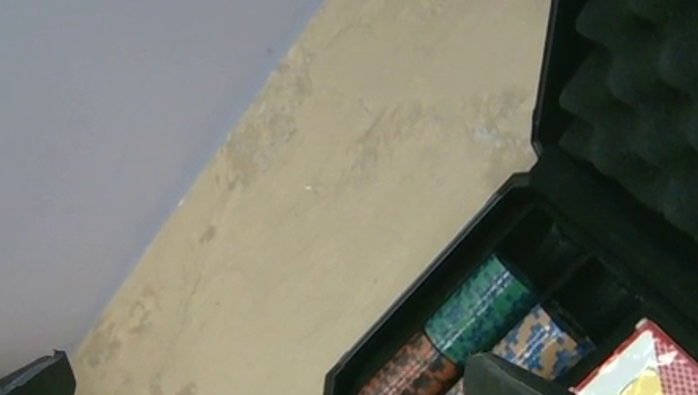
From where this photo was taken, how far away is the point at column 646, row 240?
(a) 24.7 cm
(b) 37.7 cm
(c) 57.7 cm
b
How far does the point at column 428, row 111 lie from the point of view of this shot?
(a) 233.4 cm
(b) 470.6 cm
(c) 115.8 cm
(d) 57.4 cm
d
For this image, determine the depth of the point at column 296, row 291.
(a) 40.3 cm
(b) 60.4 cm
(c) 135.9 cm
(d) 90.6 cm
b
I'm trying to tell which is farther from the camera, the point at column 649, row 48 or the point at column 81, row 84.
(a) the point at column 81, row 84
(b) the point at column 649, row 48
a
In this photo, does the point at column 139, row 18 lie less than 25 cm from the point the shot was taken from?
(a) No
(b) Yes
a
